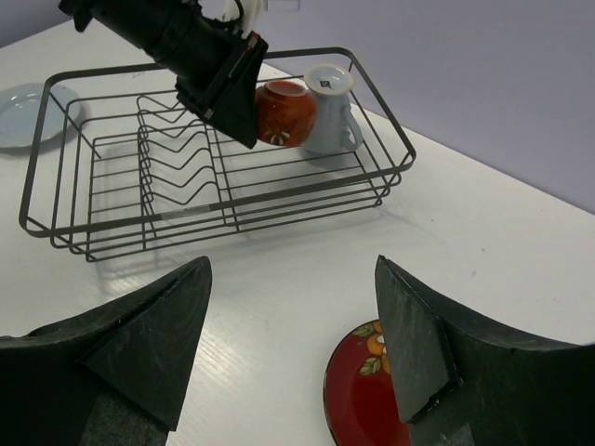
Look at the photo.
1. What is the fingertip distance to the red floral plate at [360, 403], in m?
0.270 meters away.
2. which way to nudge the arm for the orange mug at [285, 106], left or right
left
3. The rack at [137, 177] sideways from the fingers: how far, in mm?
Roughly 232 millimeters to the left for the rack at [137, 177].
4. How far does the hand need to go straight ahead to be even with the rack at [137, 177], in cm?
I'd say 29.1 centimeters.
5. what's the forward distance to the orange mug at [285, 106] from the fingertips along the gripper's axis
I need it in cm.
Roughly 27.8 centimeters ahead of the tips.
